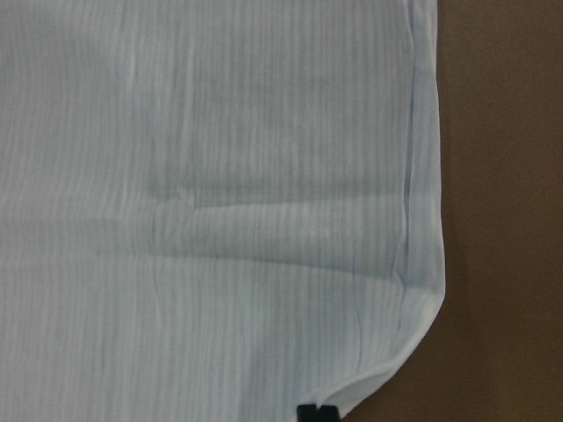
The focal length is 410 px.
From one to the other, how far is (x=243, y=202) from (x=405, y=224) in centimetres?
8.3

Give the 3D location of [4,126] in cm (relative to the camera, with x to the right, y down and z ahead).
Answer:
(-16.2, -4.9, 23.6)

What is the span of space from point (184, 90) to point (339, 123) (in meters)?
0.087

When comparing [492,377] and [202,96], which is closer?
[492,377]

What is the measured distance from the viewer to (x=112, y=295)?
8.57 inches

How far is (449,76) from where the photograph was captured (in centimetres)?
20.5

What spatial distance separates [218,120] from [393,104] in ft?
0.301

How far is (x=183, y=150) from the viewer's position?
0.720 ft

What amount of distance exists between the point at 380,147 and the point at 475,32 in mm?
76

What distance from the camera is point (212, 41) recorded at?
0.224 m

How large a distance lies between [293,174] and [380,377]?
0.108 m

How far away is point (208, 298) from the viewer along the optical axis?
21.1 centimetres

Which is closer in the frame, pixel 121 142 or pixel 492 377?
pixel 492 377

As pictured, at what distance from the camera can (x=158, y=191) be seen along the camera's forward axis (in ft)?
0.721

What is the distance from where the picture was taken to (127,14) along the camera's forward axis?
23.2 centimetres

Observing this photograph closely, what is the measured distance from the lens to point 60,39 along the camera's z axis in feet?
0.775

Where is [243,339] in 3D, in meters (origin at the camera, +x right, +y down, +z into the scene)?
(-0.020, 0.066, 0.207)

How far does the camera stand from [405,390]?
19.3 centimetres

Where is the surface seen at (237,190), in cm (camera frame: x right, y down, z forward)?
(-2.4, -1.0, 21.4)

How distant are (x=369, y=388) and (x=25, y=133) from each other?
0.764ft

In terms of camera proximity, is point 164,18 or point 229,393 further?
point 164,18
